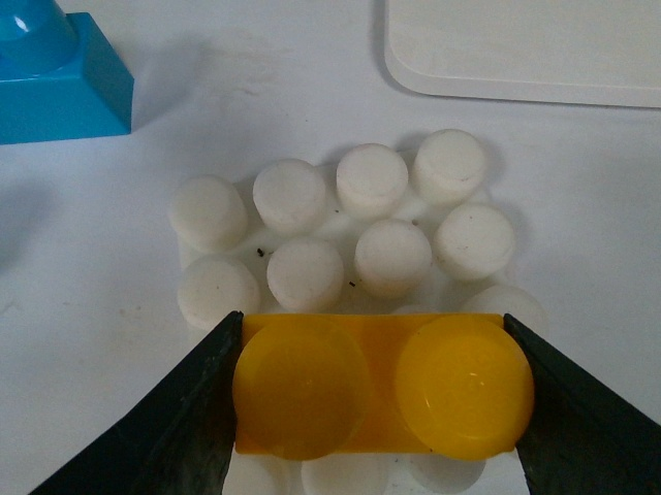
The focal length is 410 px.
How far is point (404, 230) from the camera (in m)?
0.14
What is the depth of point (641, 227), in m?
0.17
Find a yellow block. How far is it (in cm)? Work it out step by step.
Location: (326, 384)
Edges: (233, 387), (532, 387)
Size in pixels = 532 - 233 = 299 px
True size: about 5.5 cm
Depth = focal length * true size / size in pixels = 410 * 5.5 / 299 = 7.5 cm
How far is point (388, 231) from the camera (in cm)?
14.4
